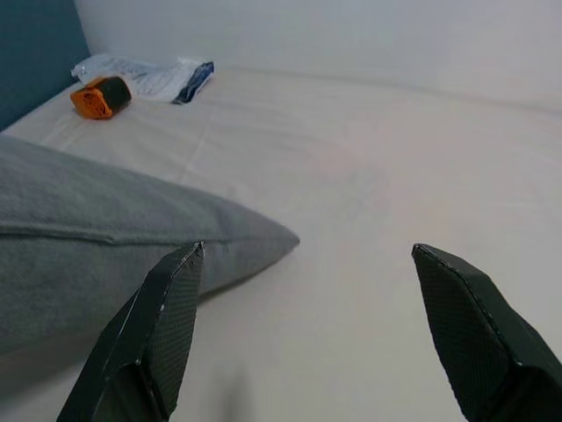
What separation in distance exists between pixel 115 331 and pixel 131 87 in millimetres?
837

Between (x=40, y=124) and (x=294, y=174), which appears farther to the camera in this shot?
(x=40, y=124)

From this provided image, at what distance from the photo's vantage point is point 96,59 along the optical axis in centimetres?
85.6

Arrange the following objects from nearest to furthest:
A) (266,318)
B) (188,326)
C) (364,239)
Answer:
(188,326), (266,318), (364,239)

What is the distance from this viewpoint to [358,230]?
45.2cm

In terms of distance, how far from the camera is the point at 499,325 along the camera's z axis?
0.236ft

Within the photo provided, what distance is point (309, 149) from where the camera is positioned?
0.606 metres

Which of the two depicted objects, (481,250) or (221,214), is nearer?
(221,214)

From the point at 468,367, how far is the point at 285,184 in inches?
17.83

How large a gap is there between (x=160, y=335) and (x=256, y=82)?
2.686ft

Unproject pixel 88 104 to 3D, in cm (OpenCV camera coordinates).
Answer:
(-37.3, -20.1, 69.0)

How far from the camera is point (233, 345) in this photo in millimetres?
330

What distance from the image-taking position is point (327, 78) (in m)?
0.852

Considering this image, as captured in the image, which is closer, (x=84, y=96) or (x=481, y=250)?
(x=481, y=250)

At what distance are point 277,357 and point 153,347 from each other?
273 millimetres

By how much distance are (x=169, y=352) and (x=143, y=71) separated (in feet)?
2.967

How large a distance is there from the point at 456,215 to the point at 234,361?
1.159 ft

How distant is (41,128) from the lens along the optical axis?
0.668m

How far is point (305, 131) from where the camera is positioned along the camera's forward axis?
0.655 metres

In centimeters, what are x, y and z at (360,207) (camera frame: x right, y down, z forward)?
(10.9, -0.1, 48.8)

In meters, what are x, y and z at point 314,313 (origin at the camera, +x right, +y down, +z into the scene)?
(0.034, 0.105, 0.356)

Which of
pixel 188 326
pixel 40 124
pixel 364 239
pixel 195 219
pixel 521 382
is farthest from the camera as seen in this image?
pixel 40 124

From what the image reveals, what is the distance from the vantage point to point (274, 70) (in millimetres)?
869
